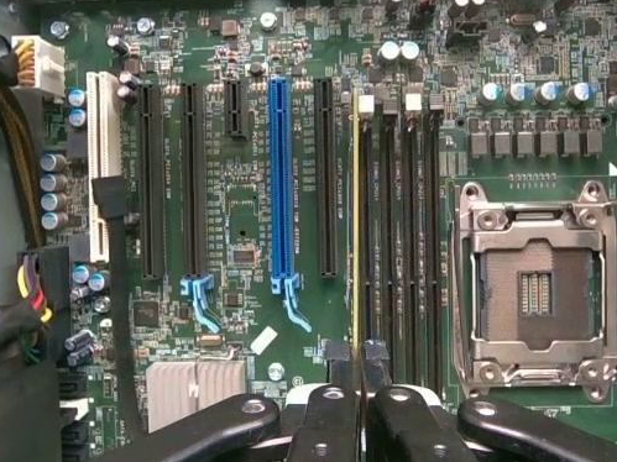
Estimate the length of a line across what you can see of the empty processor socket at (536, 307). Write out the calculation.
Physical size ≈ 8.4 cm
Edges: (535, 201), (538, 384)
Size in the image = √((538 - 535)² + (384 - 201)²) = 183 px
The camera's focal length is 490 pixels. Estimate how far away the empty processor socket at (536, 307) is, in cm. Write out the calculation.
Distance from the camera = focal length · physical size / size in the image = 490 · 8.4 / 183 = 22.5 cm
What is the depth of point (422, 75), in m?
0.226
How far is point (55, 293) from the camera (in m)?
0.217
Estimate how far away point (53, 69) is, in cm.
21.8
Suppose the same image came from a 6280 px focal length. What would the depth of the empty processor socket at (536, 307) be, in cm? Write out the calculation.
Distance from the camera = focal length · physical size / size in the image = 6280 · 8.4 / 183 = 288.3 cm
